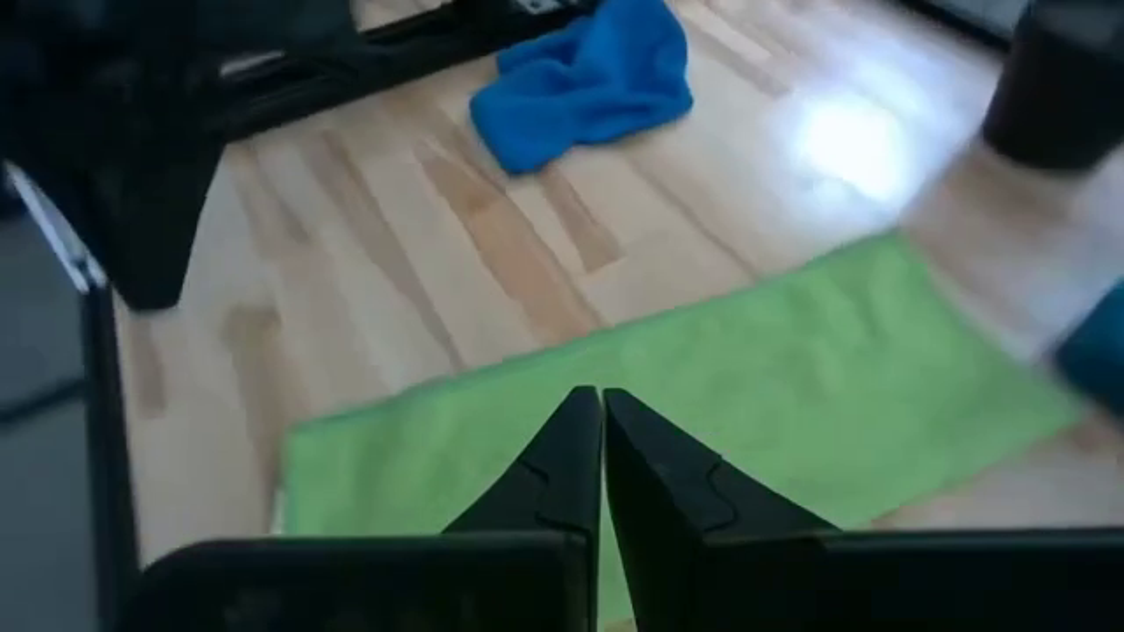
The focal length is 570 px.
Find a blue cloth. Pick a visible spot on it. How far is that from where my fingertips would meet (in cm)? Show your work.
Where the fingertips would meet: pixel (614, 413), depth ≈ 10.9 cm
Blue cloth: pixel (590, 85), depth ≈ 47.3 cm
Forward = object depth - fingertip depth = 47.3 - 10.9 = 36.4 cm
Right of the fingertips ≈ 1.6 cm
Down from the fingertips ≈ -20.9 cm
Total distance = √(forward² + right² + down²) = √(36.4² + 1.6² + (-20.9)²) = 42.0 cm
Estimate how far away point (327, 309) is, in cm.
37.3
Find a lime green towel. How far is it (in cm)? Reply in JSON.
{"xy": [829, 376], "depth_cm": 32.8}
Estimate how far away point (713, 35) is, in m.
0.551
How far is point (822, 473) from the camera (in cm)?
29.6
